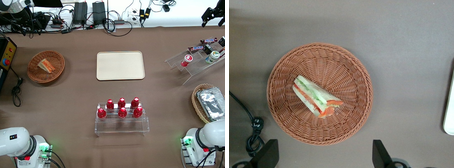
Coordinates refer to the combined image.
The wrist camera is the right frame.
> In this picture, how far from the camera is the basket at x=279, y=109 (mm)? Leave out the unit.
468
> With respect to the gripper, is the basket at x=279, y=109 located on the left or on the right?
left
